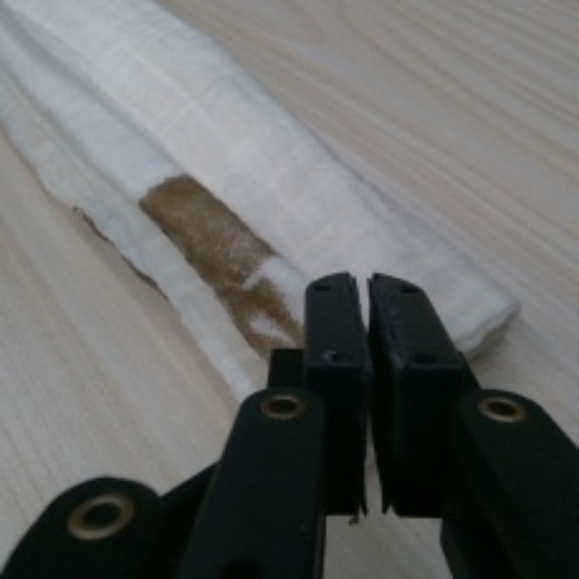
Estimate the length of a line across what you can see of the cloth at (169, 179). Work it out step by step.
Real size ≈ 6.7 cm
Edge pixels: (115, 244), (254, 80)
Size in pixels = √((254 − 115)² + (244 − 80)²) = 215 px
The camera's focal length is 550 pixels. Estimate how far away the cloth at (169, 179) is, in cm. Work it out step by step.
Depth = focal length × real size ÷ size in pixels = 550 × 6.7 ÷ 215 = 17.1 cm
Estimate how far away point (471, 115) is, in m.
0.185
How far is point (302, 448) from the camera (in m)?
0.061
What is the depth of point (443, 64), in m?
0.200
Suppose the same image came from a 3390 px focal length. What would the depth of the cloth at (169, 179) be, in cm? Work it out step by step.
Depth = focal length × real size ÷ size in pixels = 3390 × 6.7 ÷ 215 = 105.6 cm
